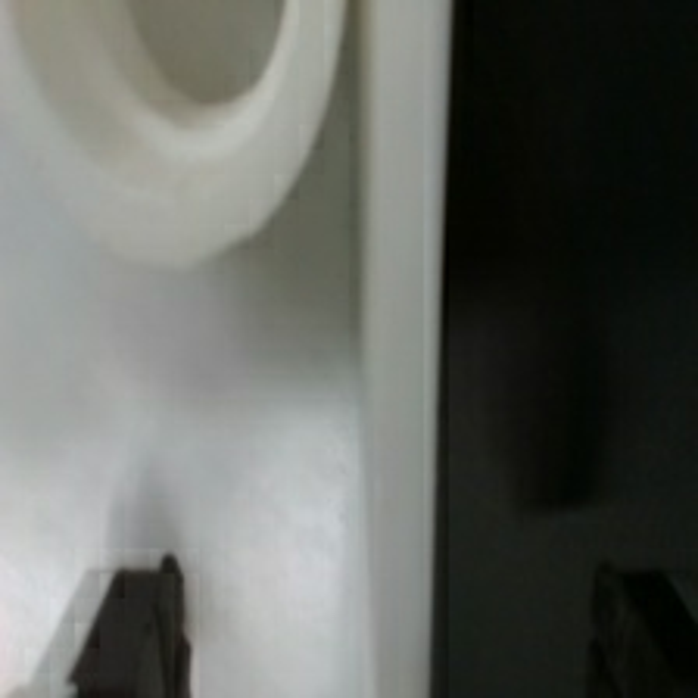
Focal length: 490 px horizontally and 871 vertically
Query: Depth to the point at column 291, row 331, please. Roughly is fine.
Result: About 9 cm.
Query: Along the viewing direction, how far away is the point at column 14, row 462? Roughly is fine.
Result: About 9 cm.
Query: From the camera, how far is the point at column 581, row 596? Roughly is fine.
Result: About 11 cm.
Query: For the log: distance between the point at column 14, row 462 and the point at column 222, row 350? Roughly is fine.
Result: About 4 cm.
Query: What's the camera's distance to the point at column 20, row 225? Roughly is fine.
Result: About 8 cm.
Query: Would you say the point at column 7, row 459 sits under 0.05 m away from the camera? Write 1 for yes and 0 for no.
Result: 0
